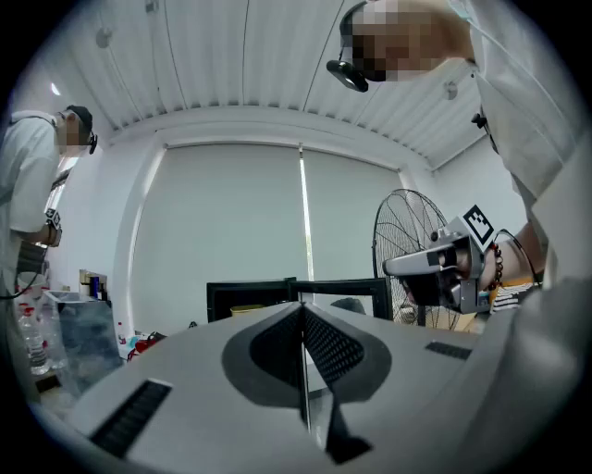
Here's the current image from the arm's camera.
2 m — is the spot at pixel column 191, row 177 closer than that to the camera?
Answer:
Yes
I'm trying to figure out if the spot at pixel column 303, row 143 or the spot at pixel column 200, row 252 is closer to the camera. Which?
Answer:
The spot at pixel column 200, row 252
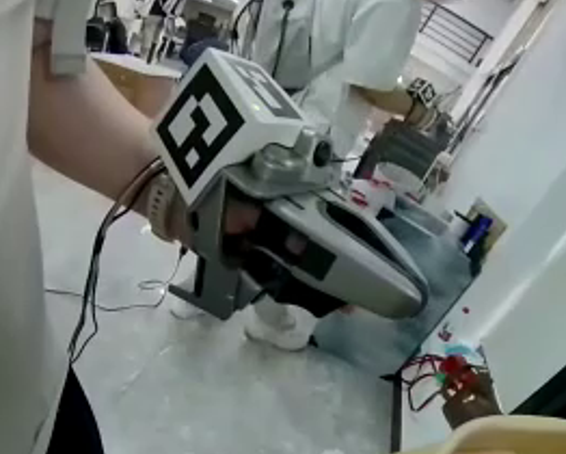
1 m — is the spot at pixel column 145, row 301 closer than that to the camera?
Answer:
No
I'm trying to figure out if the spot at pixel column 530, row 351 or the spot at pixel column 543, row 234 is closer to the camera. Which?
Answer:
The spot at pixel column 530, row 351
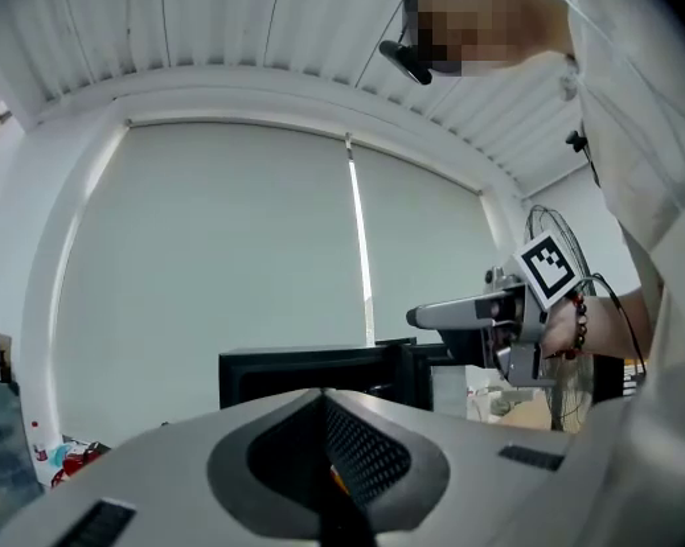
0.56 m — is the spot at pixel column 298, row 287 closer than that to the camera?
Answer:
No
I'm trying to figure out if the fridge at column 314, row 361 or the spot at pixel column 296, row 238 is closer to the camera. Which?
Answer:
The fridge at column 314, row 361
